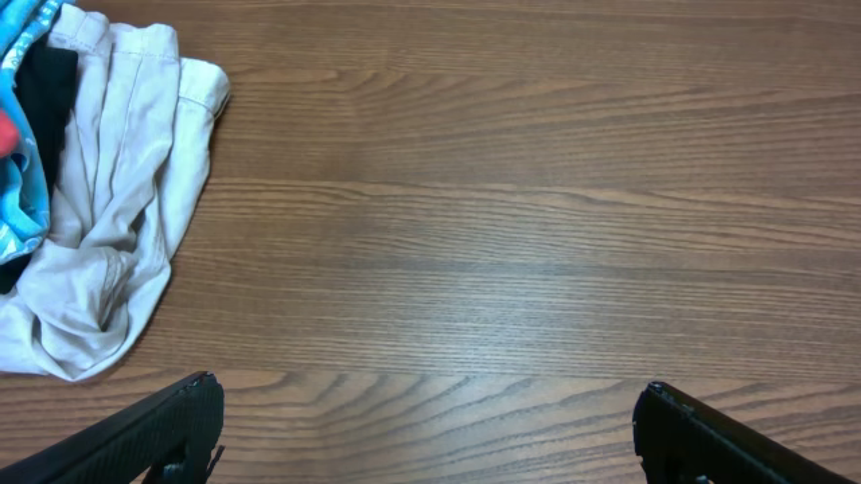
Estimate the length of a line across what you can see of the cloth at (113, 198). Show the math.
Real size ≈ 26.9 cm
Edge pixels: (80, 380), (145, 28)
Size in the image = sqrt((145 - 80)^2 + (380 - 28)^2) = 358 px
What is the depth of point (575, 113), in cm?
41.7
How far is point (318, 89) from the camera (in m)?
0.415
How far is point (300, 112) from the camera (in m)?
0.405
